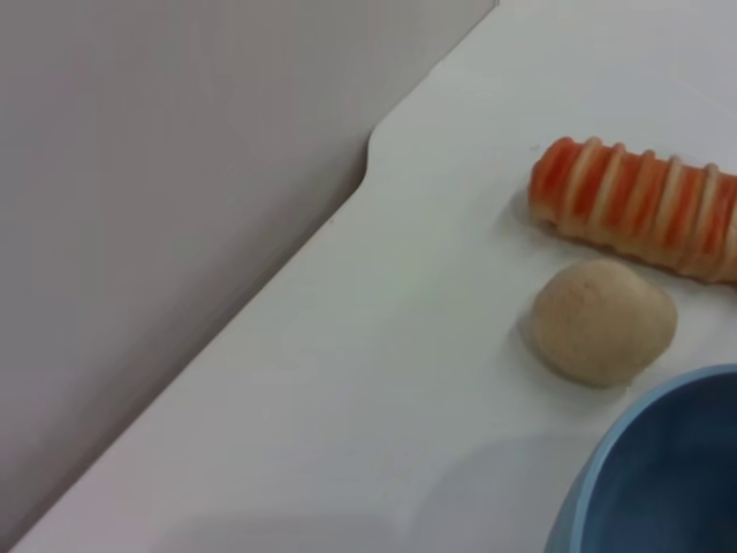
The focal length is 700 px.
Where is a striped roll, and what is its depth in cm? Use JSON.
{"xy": [641, 207], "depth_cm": 36.2}
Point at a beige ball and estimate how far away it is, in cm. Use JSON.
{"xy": [601, 319], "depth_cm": 31.2}
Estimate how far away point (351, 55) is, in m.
0.42
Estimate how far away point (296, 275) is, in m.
0.40
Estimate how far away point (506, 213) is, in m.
0.41
